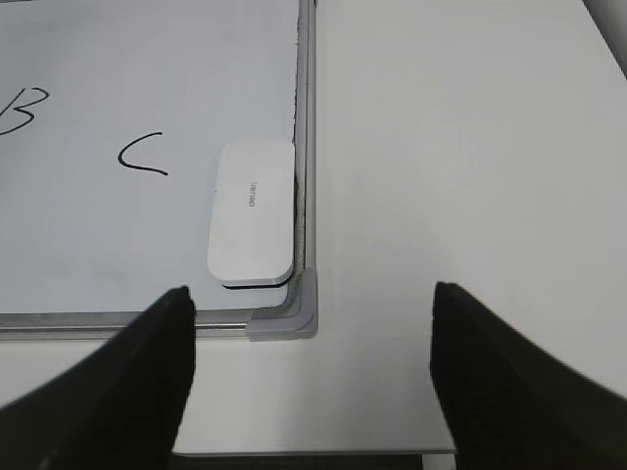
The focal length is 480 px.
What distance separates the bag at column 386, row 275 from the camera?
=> I can't tell, because I don't see any bag.
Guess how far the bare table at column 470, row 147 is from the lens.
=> About 43.9 centimeters from the camera.
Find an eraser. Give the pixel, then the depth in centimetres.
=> column 253, row 213, 35.9 centimeters
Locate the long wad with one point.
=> No long wad in view, so I can't say.
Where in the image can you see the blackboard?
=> column 98, row 245
